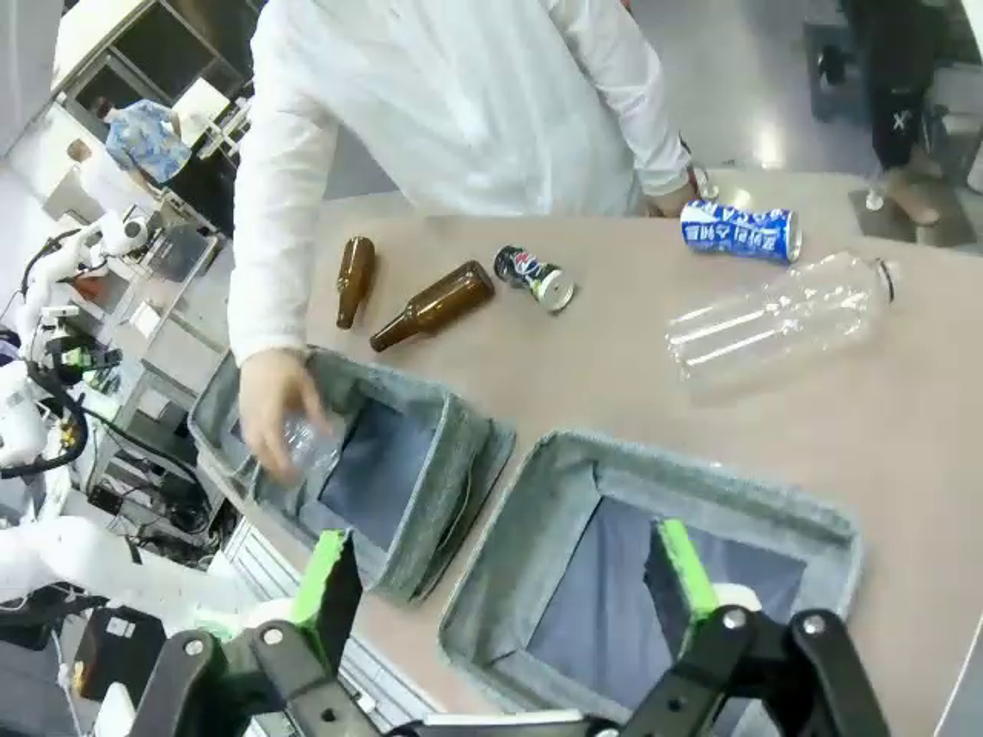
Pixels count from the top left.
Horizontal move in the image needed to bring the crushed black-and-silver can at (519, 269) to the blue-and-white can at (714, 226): right.
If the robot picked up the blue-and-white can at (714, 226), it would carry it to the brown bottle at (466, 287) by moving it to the left in the frame.
